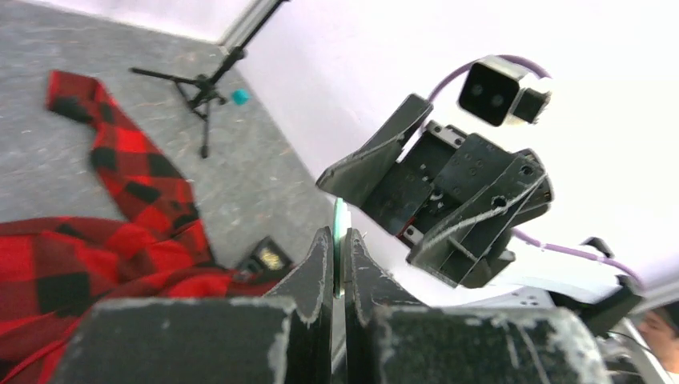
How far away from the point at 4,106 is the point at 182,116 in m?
0.247

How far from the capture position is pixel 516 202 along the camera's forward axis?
0.750 ft

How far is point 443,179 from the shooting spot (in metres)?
0.260

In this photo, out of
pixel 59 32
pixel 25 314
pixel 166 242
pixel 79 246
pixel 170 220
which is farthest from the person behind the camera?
pixel 59 32

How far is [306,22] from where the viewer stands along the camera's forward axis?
81.6cm

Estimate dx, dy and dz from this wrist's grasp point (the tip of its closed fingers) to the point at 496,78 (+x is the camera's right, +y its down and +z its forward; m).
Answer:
(0.113, -0.102, 0.101)

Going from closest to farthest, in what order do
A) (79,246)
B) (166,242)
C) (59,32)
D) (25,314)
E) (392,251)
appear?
(25,314)
(79,246)
(166,242)
(59,32)
(392,251)

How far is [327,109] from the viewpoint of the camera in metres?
0.849

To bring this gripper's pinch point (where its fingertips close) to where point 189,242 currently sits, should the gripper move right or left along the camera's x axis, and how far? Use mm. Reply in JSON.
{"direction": "left", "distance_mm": 188}

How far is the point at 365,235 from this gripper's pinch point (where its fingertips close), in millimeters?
731

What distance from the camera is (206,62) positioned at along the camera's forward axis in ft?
2.550

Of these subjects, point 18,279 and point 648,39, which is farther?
point 648,39

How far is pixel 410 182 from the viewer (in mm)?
268

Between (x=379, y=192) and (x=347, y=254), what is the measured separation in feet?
0.546

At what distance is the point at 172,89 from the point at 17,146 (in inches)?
11.53

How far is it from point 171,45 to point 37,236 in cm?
54.2

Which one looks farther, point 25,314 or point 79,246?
point 79,246

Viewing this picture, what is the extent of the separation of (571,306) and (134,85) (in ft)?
2.446

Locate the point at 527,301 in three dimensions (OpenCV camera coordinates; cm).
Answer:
(26.8, 15.9, 50.5)

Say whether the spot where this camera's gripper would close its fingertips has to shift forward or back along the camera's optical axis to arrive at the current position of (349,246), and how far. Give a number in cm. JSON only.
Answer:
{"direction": "back", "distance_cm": 3.0}

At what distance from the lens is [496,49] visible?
0.693 metres

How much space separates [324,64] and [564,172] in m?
0.578

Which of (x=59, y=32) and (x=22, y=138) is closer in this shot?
(x=22, y=138)

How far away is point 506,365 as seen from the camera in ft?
0.098

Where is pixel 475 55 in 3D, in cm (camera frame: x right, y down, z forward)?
(26.8, -28.4, 70.9)

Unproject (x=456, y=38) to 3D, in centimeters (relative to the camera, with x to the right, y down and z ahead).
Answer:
(23.2, -32.0, 71.3)

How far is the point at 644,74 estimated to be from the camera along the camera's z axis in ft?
2.033
